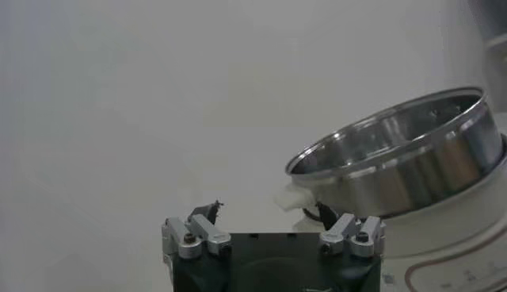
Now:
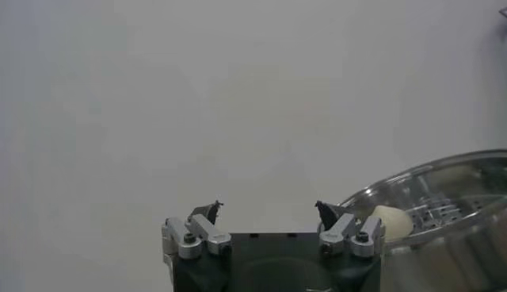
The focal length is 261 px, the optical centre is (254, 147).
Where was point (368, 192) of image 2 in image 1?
[337, 136]
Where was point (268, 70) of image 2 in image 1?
[241, 16]
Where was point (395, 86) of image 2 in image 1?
[369, 39]
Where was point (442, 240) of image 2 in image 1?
[395, 161]
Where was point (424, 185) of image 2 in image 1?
[388, 128]
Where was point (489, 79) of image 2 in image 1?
[457, 36]
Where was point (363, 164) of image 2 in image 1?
[334, 115]
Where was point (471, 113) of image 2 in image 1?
[437, 69]
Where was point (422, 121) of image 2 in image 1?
[392, 74]
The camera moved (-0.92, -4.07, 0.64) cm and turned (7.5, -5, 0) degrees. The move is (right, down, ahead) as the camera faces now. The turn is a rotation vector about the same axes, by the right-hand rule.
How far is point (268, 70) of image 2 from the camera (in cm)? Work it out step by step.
Match in image 1: (241, 16)
Lens distortion: small
With the camera's turn undone = (241, 16) rotated by (-7.5, 5, 0) degrees = (264, 56)
Disparity in y = 56 - 70 = -14 px
Pixels from centre = 56 - 147 = -91 px
Depth = (focal length · move down - pixels from centre · move ahead) / disparity = (261 · (-4.07) - (-91) · 0.64) / (-14) = (-1062.27 - (-58.24)) / (-14) = -1004.03 / (-14) = 71.7 cm
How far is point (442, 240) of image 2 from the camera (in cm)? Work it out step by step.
Match in image 1: (395, 161)
Lens distortion: small
With the camera's turn undone = (395, 161) rotated by (-7.5, 5, 0) degrees = (429, 197)
Disparity in y = 197 - 240 = -43 px
Pixels from centre = 197 - 147 = 50 px
Depth = (focal length · move down - pixels from centre · move ahead) / disparity = (261 · (-4.07) - 50 · 0.64) / (-43) = (-1062.27 - 32) / (-43) = -1094.27 / (-43) = 25.4 cm
